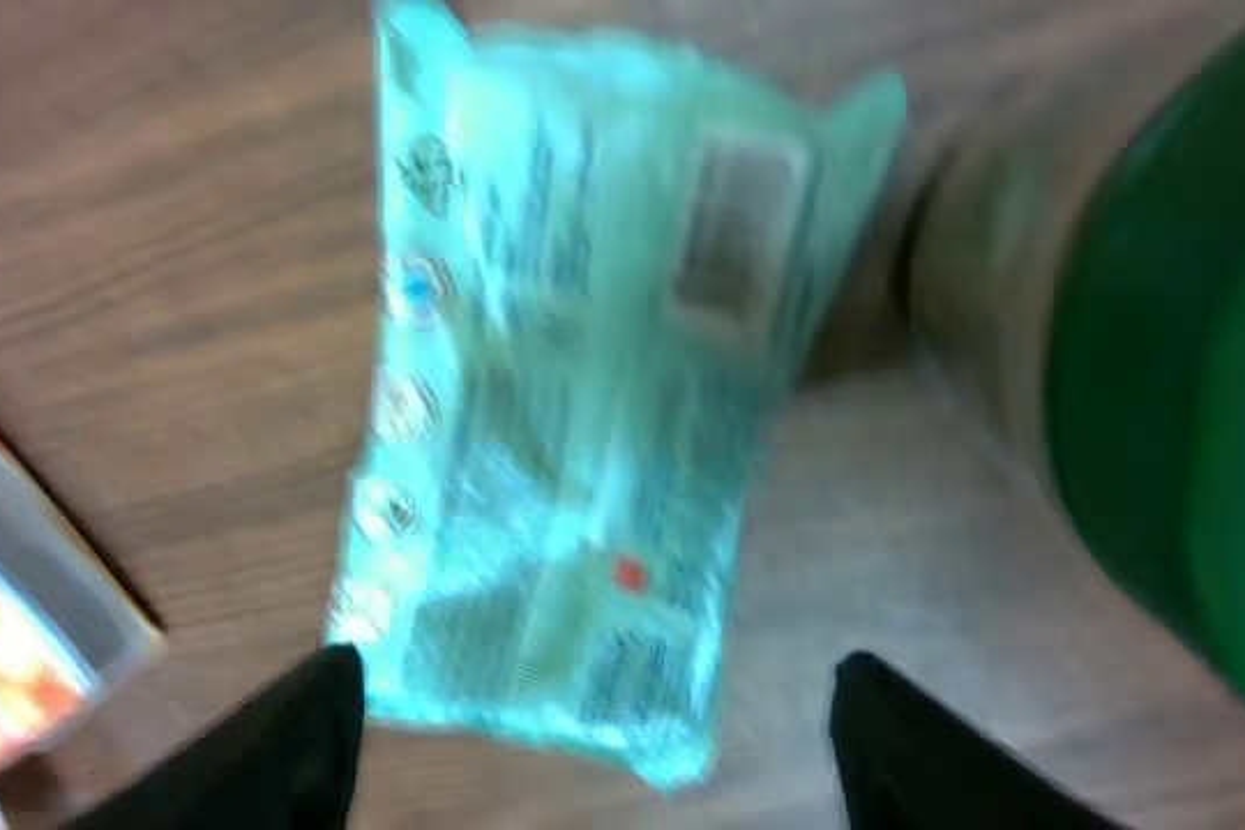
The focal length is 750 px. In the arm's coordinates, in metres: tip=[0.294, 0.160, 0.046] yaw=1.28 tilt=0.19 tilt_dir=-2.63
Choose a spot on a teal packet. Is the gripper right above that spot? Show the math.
Teal packet: at (563, 395)
Going straight down, the gripper lands at: (638, 535)
Gap right in the picture ~ -0.013 m
Gap up in the picture ~ 0.026 m
Picture right, in the arm's axes = (cos(yaw), sin(yaw)) = (cos(1.28), sin(1.28)) = (0.287, 0.958)
Picture up, in the arm's axes = (-sin(yaw), cos(yaw)) = (-0.958, 0.287)
Move = gap right * picture right + gap up * picture up = -0.013 * (0.287, 0.958) + 0.026 * (-0.958, 0.287) = (-0.029, -0.005) m
Goal = tip + move = (0.294, 0.160) + (-0.029, -0.005) = (0.265, 0.155) m
Length of the move = sqrt((-0.029)**2 + (-0.005)**2) = 0.029 m
Lined up (within 0.02 m)? 0.029 >= 0.02, so no
